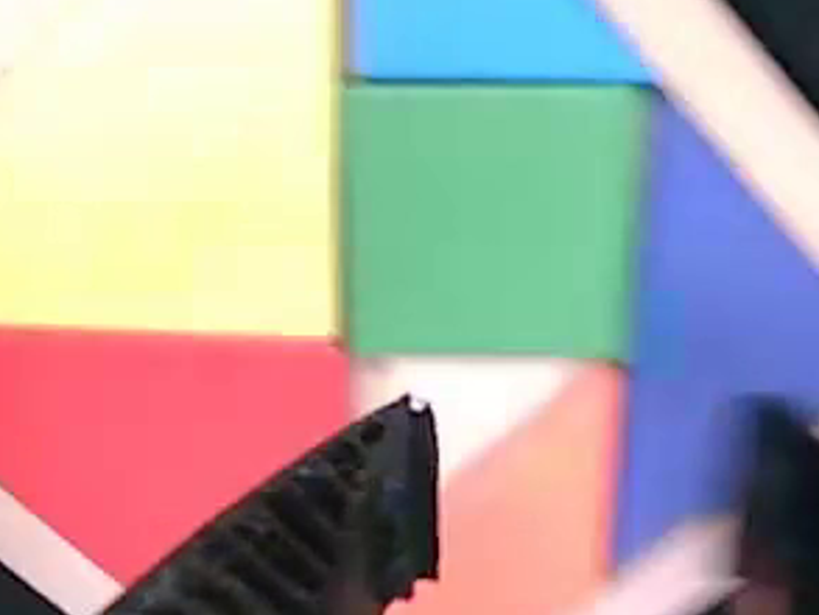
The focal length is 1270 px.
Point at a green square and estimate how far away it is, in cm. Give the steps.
Position in the image: (487, 225)
Opposite edges: (348, 218), (636, 224)
Size in the image = sqrt((636 - 348)^2 + (224 - 218)^2) = 288 px
Actual size ≈ 3.5 cm
Distance from the camera = focal length * actual size / size in the image = 1270 * 3.5 / 288 = 15.4 cm
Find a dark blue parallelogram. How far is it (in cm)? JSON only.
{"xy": [733, 308], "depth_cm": 15.7}
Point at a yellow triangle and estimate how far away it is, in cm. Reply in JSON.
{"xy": [129, 177], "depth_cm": 15.5}
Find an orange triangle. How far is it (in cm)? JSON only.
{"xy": [524, 557], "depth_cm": 17.2}
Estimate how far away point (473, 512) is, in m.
0.17
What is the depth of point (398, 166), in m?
0.15
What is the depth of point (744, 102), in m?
0.15
